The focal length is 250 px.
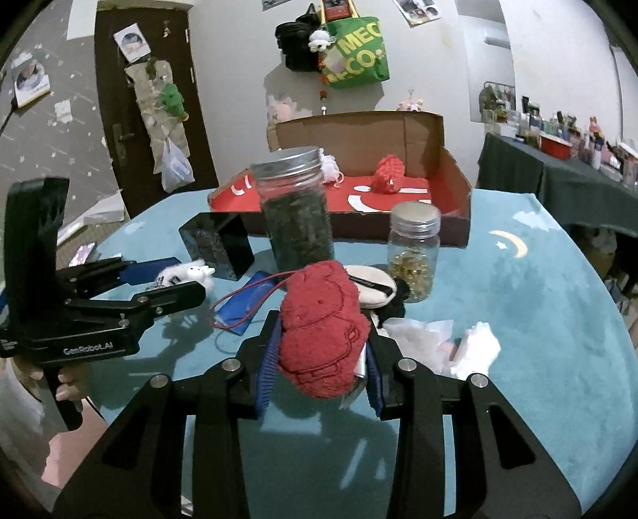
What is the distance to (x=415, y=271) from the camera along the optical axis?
18.4 centimetres

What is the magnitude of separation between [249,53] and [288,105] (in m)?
0.489

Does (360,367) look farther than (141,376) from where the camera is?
No

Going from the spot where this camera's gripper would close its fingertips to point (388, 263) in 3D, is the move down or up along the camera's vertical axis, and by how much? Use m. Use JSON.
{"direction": "up", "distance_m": 0.029}

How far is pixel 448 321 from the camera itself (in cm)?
16.2

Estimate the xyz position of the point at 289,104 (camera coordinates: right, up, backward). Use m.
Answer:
(-0.159, 0.880, -1.249)

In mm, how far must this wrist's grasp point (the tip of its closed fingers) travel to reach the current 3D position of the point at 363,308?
35

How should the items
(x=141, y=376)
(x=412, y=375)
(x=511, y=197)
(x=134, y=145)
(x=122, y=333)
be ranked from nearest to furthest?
(x=412, y=375) < (x=122, y=333) < (x=141, y=376) < (x=511, y=197) < (x=134, y=145)

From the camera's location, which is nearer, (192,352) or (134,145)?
(192,352)

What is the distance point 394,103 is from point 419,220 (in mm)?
1252

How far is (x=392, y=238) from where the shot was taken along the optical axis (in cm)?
18.8

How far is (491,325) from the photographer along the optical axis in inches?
6.26

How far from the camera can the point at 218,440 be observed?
0.044 meters

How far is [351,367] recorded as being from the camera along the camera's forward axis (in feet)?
0.279

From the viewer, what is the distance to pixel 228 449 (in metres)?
0.042

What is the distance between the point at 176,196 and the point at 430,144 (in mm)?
697

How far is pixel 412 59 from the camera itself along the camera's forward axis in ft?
2.957

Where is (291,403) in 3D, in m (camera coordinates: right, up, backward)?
(-0.017, -0.097, -0.140)

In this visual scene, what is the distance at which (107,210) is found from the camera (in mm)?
873

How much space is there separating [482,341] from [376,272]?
0.094 m

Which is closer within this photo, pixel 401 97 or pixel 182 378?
pixel 182 378

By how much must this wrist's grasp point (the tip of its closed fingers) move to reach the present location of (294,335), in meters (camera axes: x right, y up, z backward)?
(-0.010, 0.004, 0.034)

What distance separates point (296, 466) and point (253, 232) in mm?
298

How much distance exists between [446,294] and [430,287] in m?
0.020

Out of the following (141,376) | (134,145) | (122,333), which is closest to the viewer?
(122,333)

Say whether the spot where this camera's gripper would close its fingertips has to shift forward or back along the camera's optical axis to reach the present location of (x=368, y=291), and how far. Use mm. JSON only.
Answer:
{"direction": "forward", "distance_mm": 22}

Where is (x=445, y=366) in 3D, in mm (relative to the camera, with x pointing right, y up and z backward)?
(84, -73, -134)
